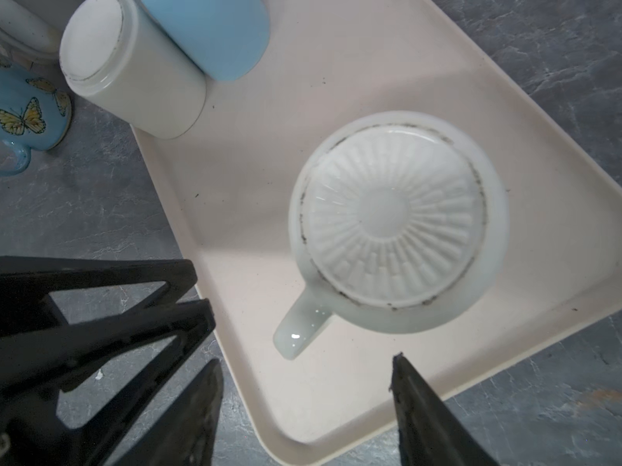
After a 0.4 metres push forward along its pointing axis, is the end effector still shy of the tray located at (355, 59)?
no
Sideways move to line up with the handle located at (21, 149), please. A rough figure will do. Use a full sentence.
Measured sideways from the fingers, the position of the handle located at (21, 149) is 34 centimetres left.
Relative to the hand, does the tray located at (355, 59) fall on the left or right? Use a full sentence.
To line up with the tray located at (355, 59), the gripper must shift right.
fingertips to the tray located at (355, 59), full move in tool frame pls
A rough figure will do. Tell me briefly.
It's 4 centimetres right, 11 centimetres up and 19 centimetres forward.
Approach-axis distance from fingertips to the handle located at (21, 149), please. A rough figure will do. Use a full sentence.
The fingertips would draw even with the handle located at (21, 149) after a forward move of 26 centimetres.
